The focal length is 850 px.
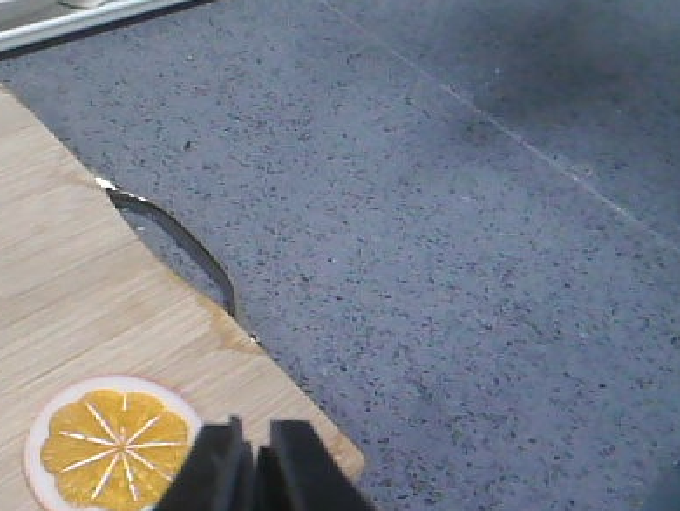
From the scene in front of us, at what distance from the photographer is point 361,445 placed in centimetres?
31.2

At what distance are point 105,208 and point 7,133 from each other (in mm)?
60

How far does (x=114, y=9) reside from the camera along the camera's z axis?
44.6 cm

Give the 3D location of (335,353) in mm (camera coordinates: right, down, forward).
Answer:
(-2, 39, 339)

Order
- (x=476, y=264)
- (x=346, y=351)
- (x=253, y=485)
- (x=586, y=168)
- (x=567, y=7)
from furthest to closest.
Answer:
(x=567, y=7) → (x=586, y=168) → (x=476, y=264) → (x=346, y=351) → (x=253, y=485)

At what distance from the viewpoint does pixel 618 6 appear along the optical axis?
59.7cm

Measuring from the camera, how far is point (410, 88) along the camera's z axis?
478mm

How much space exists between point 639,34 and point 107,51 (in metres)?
0.340

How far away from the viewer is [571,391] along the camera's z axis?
13.96 inches

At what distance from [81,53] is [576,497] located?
1.026ft

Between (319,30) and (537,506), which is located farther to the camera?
(319,30)

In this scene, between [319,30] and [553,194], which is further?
[319,30]

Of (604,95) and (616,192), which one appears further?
(604,95)

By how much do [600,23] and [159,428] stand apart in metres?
0.426

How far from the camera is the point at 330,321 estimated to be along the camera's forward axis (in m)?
0.349

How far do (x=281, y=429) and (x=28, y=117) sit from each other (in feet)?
0.962

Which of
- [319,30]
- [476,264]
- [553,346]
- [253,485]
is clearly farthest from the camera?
[319,30]

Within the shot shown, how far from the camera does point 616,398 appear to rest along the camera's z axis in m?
0.357

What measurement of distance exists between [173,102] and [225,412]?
0.193m

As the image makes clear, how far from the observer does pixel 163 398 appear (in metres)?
0.283

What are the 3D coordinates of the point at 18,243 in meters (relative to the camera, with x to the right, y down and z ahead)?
(-0.123, -0.005, 0.318)

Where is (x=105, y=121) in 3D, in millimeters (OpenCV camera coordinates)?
(-112, -64, 402)

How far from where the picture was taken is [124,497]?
10.04 inches
